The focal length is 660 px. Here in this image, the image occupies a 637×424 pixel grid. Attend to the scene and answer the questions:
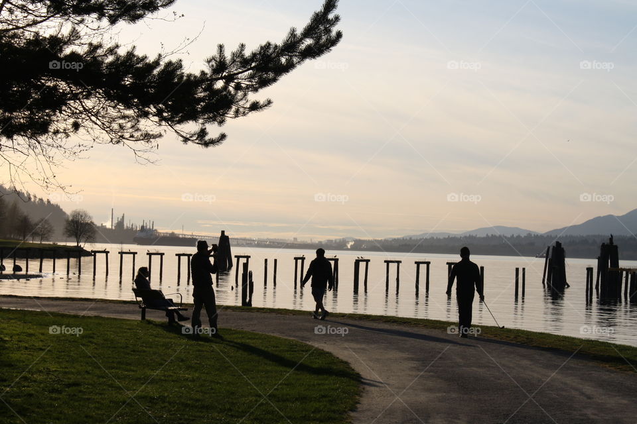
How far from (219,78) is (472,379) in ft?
25.2

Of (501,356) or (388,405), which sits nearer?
(388,405)

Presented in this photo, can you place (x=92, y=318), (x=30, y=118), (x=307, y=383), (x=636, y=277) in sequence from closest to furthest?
(x=307, y=383) < (x=30, y=118) < (x=92, y=318) < (x=636, y=277)

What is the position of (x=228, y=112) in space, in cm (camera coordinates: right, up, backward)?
(-188, 209, -1381)

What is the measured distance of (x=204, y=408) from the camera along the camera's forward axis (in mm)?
8469

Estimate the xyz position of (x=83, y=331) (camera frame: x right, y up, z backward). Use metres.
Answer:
(-4.97, -2.54, -13.99)

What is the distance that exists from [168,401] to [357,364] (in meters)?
4.35

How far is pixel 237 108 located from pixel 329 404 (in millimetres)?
7316

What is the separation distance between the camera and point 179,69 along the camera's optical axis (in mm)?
12945

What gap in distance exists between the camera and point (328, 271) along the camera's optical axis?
19.2m

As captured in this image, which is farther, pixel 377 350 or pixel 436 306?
pixel 436 306

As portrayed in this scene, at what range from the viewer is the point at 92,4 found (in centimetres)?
1262

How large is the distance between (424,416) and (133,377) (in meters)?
4.42

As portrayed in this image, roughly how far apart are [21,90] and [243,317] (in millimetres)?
10130

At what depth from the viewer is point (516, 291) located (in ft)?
180

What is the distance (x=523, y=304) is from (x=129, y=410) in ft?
150

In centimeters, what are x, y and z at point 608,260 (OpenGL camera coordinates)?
(2943, -494, -6694)

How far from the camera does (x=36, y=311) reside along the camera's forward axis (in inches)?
740

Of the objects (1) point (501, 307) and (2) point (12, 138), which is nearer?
(2) point (12, 138)

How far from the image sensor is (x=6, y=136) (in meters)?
12.4

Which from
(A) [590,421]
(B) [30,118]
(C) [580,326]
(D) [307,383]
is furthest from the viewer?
(C) [580,326]

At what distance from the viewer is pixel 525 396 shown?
9.63m

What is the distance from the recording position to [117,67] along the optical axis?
12.4m
